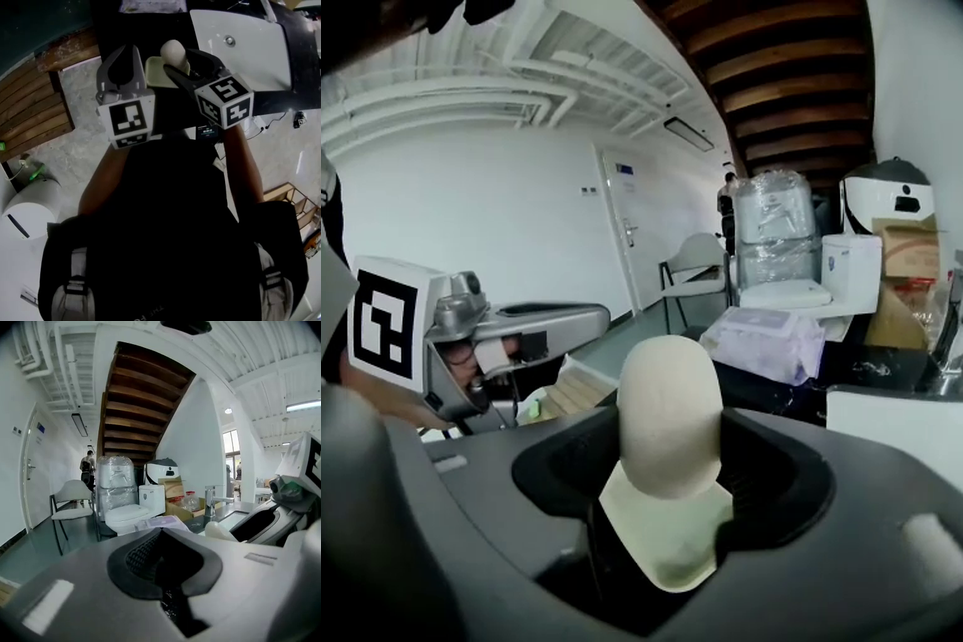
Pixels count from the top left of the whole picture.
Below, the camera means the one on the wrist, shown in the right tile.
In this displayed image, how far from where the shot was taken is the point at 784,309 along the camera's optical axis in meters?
0.709

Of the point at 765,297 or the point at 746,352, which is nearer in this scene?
the point at 746,352

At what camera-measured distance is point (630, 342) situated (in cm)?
181.0

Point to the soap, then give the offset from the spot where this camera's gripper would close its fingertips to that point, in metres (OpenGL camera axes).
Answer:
[667, 406], offset (0.004, 0.006, 0.015)

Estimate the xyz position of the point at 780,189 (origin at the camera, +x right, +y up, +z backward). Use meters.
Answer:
(0.795, 0.786, -0.797)

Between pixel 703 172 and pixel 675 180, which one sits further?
pixel 703 172

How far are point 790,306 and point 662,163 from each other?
9.546 feet

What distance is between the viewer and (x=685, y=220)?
2.854 metres

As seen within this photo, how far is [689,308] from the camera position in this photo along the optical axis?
2.166m

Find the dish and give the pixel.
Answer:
(670, 547)

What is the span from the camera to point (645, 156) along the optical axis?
216.5cm

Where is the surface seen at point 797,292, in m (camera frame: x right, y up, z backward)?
(0.709, 0.129, -0.687)

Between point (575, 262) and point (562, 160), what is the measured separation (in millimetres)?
1086

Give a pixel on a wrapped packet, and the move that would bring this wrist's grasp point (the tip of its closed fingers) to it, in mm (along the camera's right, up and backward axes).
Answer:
(768, 338), offset (148, 27, -97)

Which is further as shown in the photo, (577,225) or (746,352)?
(577,225)

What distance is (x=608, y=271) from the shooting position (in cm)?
210.9

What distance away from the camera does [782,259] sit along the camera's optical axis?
0.967 m

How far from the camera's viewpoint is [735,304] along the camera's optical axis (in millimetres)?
1339

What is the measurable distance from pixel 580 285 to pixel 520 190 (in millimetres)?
1053

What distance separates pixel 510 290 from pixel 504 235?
46.4 cm
